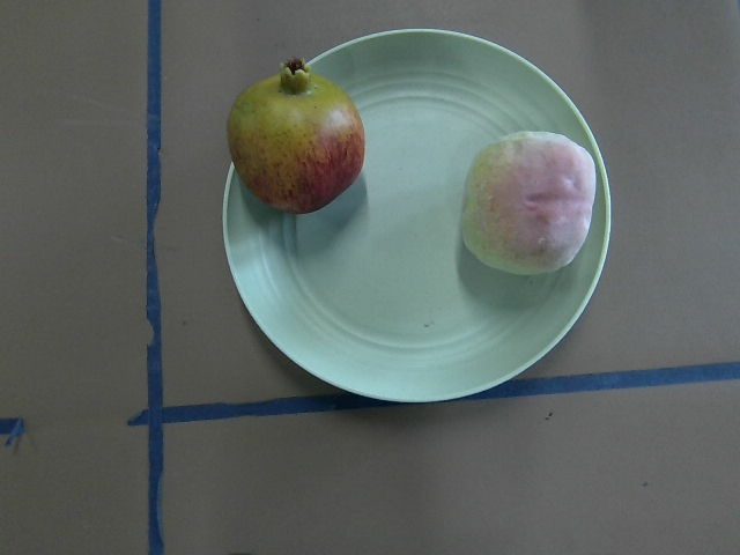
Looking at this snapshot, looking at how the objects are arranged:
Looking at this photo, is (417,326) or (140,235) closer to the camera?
(417,326)

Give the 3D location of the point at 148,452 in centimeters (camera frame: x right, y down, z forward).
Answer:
(-14.1, 11.2, 33.8)

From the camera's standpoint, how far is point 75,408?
0.35m

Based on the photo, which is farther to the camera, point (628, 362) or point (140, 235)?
point (140, 235)

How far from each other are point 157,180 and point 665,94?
34.1cm

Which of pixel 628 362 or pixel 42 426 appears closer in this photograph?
pixel 628 362

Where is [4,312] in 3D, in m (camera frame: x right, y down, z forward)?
(-0.249, 0.025, 0.360)

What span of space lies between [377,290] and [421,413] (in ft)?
0.26

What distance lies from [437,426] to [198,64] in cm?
29.5

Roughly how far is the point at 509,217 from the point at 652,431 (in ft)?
0.53

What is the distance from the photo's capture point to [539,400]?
323 millimetres

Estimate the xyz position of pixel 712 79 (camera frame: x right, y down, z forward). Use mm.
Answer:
(221, -127, 344)

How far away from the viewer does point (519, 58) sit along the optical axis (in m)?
0.33

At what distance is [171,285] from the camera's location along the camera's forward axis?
0.35 metres

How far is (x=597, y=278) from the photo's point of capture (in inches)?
11.81

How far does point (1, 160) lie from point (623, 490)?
1.523 feet

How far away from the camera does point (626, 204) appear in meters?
0.34

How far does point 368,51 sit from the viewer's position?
1.116 feet

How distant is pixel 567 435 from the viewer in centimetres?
31.9

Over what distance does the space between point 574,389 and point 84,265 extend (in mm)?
327

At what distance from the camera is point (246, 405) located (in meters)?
0.34
